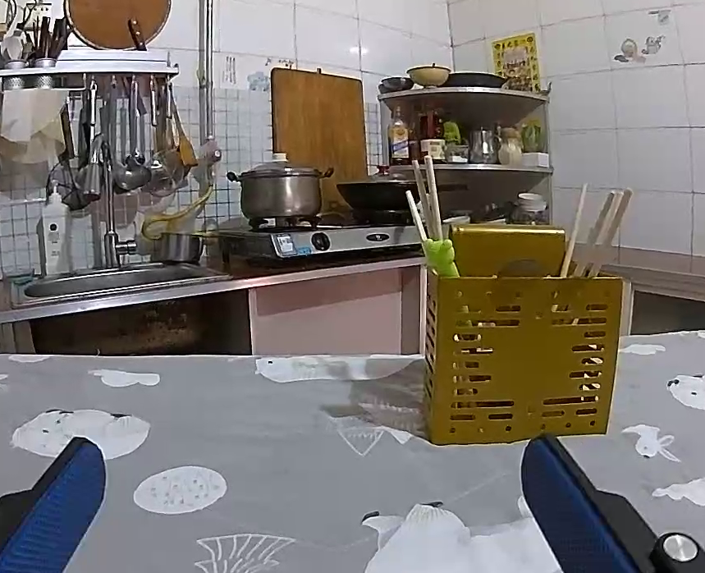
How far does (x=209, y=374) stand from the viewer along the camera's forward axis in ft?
1.66

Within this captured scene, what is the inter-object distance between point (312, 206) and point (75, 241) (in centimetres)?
74.7

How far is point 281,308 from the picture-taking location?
4.243 ft

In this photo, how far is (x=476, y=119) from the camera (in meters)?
2.16

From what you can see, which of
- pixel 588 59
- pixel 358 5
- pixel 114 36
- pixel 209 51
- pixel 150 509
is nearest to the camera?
pixel 150 509

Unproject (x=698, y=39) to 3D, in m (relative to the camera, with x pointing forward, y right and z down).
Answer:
(1.433, 1.338, -0.938)

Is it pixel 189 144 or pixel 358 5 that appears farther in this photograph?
pixel 358 5

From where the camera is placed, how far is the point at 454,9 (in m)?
2.32

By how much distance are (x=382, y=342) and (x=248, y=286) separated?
1.789ft

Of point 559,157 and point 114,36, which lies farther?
point 559,157

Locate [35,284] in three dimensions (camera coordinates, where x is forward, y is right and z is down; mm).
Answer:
(1148, -828, -10)

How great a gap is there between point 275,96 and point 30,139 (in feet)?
2.99

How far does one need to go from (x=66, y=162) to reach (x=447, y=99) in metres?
1.50

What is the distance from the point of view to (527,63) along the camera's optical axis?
2069mm

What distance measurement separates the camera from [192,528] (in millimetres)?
260

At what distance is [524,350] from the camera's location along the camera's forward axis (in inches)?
14.25

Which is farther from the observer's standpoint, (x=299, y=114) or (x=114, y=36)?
(x=299, y=114)

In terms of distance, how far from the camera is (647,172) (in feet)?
5.67

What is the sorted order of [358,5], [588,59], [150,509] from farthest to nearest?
[358,5] → [588,59] → [150,509]

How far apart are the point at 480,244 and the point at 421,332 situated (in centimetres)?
115.7

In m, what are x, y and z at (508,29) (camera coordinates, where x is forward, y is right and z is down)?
(2.108, 0.757, -1.213)

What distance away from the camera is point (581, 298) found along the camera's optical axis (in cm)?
35.6

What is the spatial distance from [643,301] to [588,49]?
1.17m
